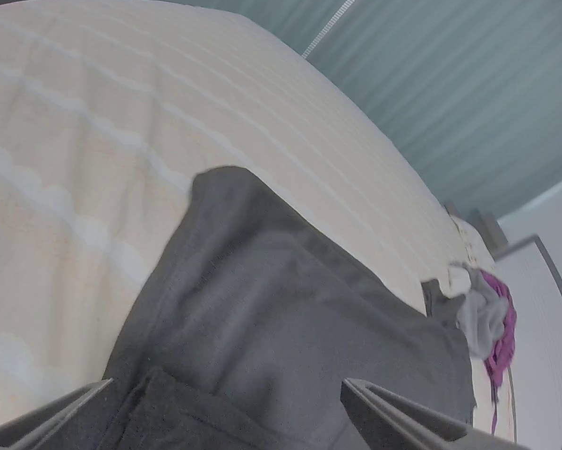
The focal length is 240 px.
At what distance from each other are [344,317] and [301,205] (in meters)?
0.120

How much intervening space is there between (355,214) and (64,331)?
0.342m

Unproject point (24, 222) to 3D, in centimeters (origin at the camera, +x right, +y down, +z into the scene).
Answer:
(-13.1, -0.7, 8.5)

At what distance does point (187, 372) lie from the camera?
9.8cm

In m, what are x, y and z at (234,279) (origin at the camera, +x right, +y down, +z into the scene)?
(-0.029, 0.034, 0.147)

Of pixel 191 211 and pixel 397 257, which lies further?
pixel 397 257

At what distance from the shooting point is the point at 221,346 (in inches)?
4.60

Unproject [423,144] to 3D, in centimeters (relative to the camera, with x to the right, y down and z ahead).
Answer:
(87.2, -50.2, 141.9)

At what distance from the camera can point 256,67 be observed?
0.464 metres

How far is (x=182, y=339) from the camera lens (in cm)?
10.8

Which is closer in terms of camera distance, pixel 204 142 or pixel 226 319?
pixel 226 319

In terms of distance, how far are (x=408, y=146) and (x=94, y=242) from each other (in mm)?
1679

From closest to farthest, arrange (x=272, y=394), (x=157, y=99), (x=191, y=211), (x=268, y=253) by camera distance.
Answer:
(x=272, y=394) < (x=191, y=211) < (x=268, y=253) < (x=157, y=99)

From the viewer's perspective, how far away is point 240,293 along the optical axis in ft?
0.472

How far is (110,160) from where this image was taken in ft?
0.463

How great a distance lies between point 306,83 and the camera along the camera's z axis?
658 millimetres

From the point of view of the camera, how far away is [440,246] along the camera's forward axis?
2.254 ft

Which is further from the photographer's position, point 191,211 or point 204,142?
point 204,142

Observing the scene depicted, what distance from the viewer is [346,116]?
730 millimetres

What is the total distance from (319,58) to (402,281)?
1.341 meters

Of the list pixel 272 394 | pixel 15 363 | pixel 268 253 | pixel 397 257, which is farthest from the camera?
pixel 397 257

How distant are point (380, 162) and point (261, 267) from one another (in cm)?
61.6

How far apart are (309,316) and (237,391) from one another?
8.2cm
